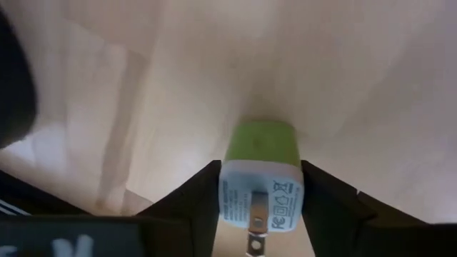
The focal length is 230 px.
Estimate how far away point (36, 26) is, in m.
0.108
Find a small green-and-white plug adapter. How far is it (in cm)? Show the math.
Position in the image: (260, 178)
Edges: (219, 188), (303, 188)
Apparent size = 303 - 219 = 84 px
True size ≈ 3.0 cm
Depth = focal length · true size / apparent size = 230 · 3.0 / 84 = 8.2 cm
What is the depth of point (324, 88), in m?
0.094
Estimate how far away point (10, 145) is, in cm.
15.7
